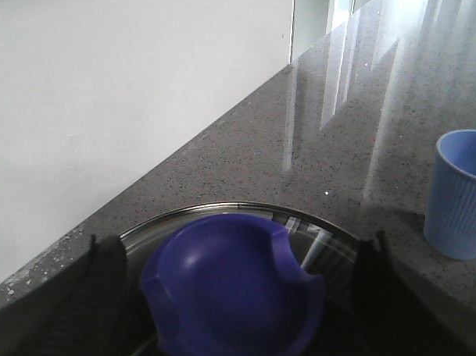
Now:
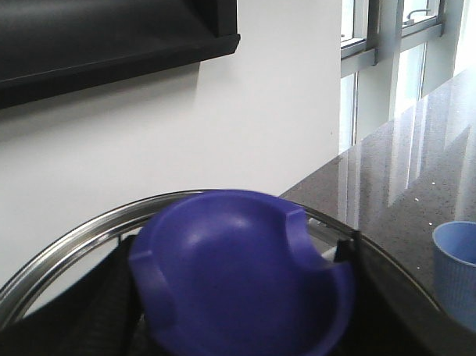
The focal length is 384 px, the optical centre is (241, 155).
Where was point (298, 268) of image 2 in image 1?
moved
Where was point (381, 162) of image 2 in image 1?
[337, 71]
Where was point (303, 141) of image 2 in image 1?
[252, 44]
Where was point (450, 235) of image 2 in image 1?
[454, 145]
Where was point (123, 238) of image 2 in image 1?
on the gripper
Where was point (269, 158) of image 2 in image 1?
[213, 64]
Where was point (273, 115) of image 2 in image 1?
[217, 5]
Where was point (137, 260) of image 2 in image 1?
on the gripper
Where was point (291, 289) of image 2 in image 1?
moved
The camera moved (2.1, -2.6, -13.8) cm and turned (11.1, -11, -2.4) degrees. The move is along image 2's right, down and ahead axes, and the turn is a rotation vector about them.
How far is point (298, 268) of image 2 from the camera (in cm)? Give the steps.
Match in image 1: it moved, so can't triangulate
Depth ≈ 11.5 cm
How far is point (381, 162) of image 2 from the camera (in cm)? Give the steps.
Match in image 1: (337, 71)
Lens distortion: small
Without the rotation = (337, 71) rotated by (-11.1, 11, 2.4) degrees = (419, 150)
Disparity in x = 419 - 381 = 38 px
Pixels from centre = 419 - 241 = 178 px
Depth = (focal length * move right - pixels from centre * move ahead) / disparity = (384 * 2.1 - 178 * (-13.8)) / 38 = (806.4 - (-2456.4)) / 38 = 3262.8 / 38 = 85.9 cm
